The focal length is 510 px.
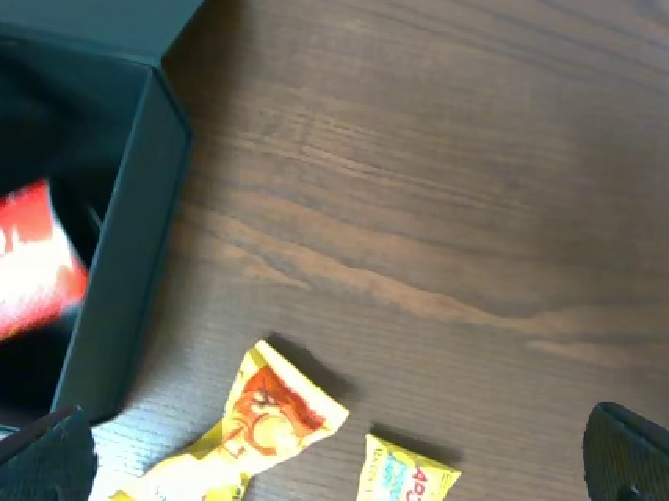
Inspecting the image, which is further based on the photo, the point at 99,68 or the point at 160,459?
the point at 160,459

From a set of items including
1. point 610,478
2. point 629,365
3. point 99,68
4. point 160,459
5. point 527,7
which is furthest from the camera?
point 527,7

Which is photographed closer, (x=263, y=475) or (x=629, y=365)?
(x=263, y=475)

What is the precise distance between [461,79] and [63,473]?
33.4 centimetres

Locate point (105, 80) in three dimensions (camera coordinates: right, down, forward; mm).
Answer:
(-123, -91, 272)

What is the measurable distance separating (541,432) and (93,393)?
254 mm

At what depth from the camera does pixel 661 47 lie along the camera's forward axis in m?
0.36

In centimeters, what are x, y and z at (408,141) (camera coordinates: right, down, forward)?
(4.9, -7.2, 33.7)

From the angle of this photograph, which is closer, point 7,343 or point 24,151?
point 7,343

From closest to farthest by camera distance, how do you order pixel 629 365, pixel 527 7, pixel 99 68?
pixel 99 68 → pixel 629 365 → pixel 527 7

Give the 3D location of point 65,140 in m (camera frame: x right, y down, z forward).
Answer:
(-0.171, -0.070, 0.320)

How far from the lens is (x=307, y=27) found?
1.147 feet

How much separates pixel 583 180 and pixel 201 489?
0.30 metres

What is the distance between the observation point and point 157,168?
0.28 metres

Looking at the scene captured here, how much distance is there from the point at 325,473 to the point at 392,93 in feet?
0.80

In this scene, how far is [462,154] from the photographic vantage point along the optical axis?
33.8 cm

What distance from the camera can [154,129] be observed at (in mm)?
262

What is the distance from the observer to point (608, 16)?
366 mm

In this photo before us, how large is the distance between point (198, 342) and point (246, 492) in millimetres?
91

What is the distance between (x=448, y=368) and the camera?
1.013 feet

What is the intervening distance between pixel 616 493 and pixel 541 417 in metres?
0.24

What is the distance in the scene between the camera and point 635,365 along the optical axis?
316 millimetres

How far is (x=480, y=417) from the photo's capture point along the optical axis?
0.30 m
